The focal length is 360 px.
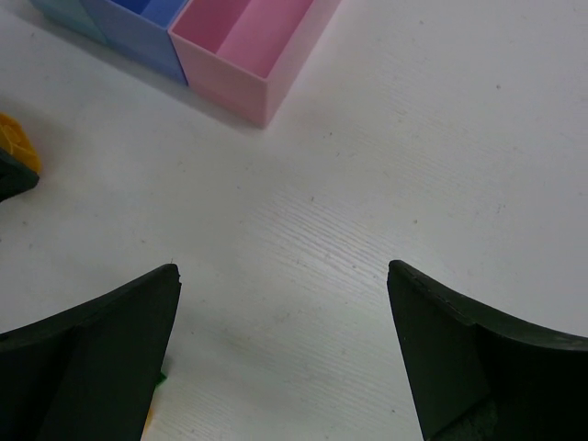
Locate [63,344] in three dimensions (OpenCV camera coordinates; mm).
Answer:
(-48, 25, 75)

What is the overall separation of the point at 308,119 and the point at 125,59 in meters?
0.163

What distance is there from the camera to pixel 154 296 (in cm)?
12.3

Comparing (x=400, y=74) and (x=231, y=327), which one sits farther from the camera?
(x=400, y=74)

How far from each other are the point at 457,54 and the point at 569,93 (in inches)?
4.38

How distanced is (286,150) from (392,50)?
13.9 centimetres

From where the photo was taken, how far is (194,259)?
0.279 m

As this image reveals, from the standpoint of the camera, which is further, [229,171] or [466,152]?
[466,152]

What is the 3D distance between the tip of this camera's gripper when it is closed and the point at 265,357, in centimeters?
14.7

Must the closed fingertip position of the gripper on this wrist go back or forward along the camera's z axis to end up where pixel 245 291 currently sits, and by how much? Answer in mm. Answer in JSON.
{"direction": "forward", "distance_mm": 129}

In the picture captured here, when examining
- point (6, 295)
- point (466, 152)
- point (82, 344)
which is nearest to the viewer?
point (82, 344)

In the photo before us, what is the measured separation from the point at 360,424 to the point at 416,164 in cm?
21.0

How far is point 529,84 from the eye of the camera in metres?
0.333

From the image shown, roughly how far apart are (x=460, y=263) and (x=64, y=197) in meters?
0.320

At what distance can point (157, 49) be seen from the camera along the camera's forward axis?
260 millimetres

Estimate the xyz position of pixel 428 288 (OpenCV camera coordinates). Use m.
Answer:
(0.040, 0.020, 0.109)

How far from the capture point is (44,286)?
0.266m

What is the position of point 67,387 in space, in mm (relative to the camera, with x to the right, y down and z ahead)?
(-48, 35, 76)

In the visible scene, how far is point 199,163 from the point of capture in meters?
0.293

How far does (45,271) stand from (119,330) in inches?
8.66

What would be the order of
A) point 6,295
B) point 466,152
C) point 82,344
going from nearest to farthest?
point 82,344
point 6,295
point 466,152

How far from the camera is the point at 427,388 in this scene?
0.345 ft

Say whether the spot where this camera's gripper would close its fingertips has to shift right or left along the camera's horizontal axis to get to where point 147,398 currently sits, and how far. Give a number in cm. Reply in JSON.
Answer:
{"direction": "left", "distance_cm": 4.3}

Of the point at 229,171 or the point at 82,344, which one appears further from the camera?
the point at 229,171

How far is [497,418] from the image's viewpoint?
0.230ft

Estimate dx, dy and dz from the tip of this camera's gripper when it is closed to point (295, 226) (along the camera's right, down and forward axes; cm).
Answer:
(0.5, -1.7, 14.1)

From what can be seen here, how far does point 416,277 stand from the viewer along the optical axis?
0.119 meters
